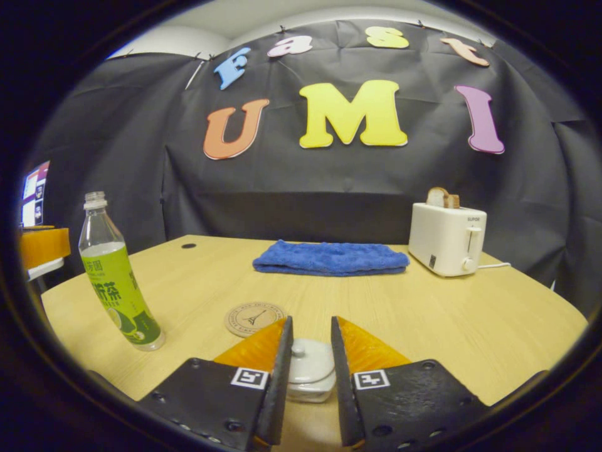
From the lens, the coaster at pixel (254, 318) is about 263mm away.
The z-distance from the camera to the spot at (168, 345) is 179mm.
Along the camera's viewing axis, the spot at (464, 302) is 252mm out.
